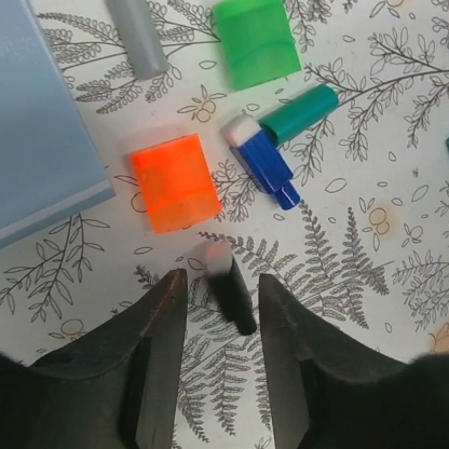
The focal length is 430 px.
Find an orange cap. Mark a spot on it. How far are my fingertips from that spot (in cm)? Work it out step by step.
Where the fingertips would meet: pixel (221, 281), depth ≈ 14.9 cm
Orange cap: pixel (175, 180), depth ≈ 15.1 cm
Forward = object depth - fingertip depth = 15.1 - 14.9 = 0.2 cm
Right of the fingertips ≈ -1.7 cm
Down from the fingertips ≈ -3.6 cm
Distance = √(forward² + right² + down²) = √(0.2² + (-1.7)² + (-3.6)²) = 4.0 cm
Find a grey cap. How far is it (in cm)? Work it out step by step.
Position in the image: (136, 27)
Edges: (119, 34), (153, 22)
Size in the image = √((153 - 119)² + (34 - 22)²) = 36 px
Real size ≈ 1.3 cm
Distance from the camera = focal length × real size / size in the image = 430 × 1.3 / 36 = 15.5 cm
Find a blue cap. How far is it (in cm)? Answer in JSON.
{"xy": [267, 162], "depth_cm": 16.1}
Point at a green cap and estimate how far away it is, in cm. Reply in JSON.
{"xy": [258, 36], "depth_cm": 14.9}
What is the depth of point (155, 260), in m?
0.168
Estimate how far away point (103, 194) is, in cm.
13.8
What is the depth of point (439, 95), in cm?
19.0
